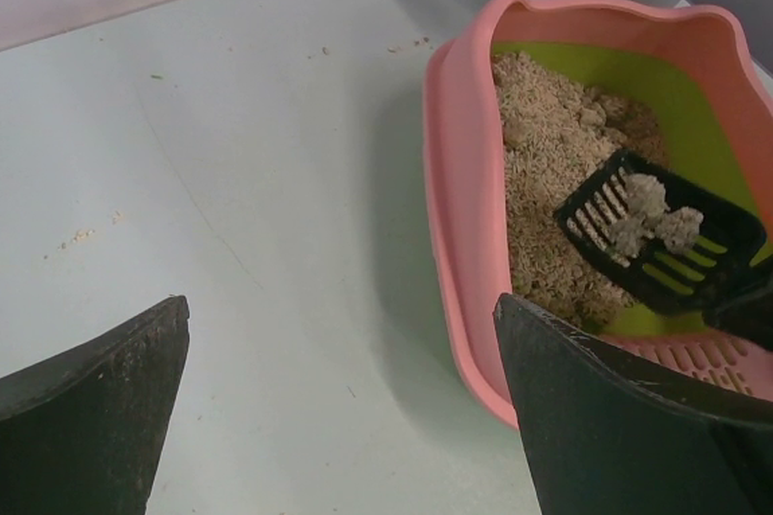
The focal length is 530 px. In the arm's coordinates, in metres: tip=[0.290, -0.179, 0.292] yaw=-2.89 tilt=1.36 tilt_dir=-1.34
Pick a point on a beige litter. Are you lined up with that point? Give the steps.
Beige litter: pixel (565, 125)
Spot straight below the gripper: (312, 430)
Gap right in the picture ≈ 0.234 m
Gap up in the picture ≈ 0.270 m
Picture right, in the arm's axes = (cos(yaw), sin(yaw)) = (cos(-2.89), sin(-2.89)) = (-0.969, -0.249)
Picture up, in the arm's axes = (-sin(yaw), cos(yaw)) = (0.249, -0.969)
Move = gap right × picture right + gap up × picture up = 0.234 × (-0.969, -0.249) + 0.270 × (0.249, -0.969) = (-0.160, -0.320) m
New position = tip + move = (0.290, -0.179) + (-0.160, -0.320) = (0.130, -0.499) m
Length of the move = √((-0.160)² + (-0.320)²) = 0.358 m
Lined up (within 0.02 m)? 0.358 ≥ 0.02, so no
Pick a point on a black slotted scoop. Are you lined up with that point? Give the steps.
Black slotted scoop: pixel (706, 276)
Spot straight below the gripper: (312, 430)
Gap right in the picture ≈ 0.262 m
Gap up in the picture ≈ 0.084 m
Picture right, in the arm's axes = (cos(yaw), sin(yaw)) = (cos(-2.89), sin(-2.89)) = (-0.969, -0.249)
Picture up, in the arm's axes = (-sin(yaw), cos(yaw)) = (0.249, -0.969)
Move = gap right × picture right + gap up × picture up = 0.262 × (-0.969, -0.249) + 0.084 × (0.249, -0.969) = (-0.233, -0.147) m
New position = tip + move = (0.290, -0.179) + (-0.233, -0.147) = (0.057, -0.326) m
Length of the move = √((-0.233)² + (-0.147)²) = 0.275 m
Lined up (within 0.02 m)? 0.275 ≥ 0.02, so no
